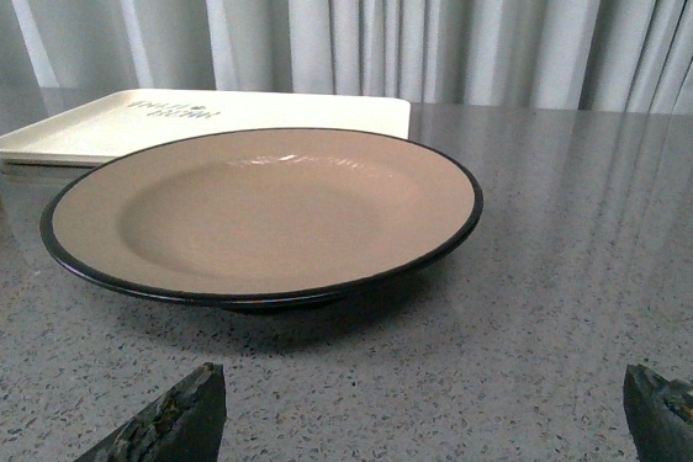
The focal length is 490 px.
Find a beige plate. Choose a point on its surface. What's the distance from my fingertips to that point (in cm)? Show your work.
Where the fingertips would meet: pixel (412, 378), depth: about 10.0 cm
Beige plate: pixel (265, 218), depth: about 30.0 cm
Forward = object depth - fingertip depth = 30.0 - 10.0 = 20.0 cm
Right of the fingertips: about -7.4 cm
Down from the fingertips: about -5.3 cm
Total distance = sqrt(forward^2 + right^2 + down^2) = sqrt(20.0^2 + (-7.4)^2 + (-5.3)^2) = 22.0 cm
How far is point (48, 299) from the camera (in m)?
0.256
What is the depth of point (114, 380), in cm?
20.5
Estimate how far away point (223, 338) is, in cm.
23.0
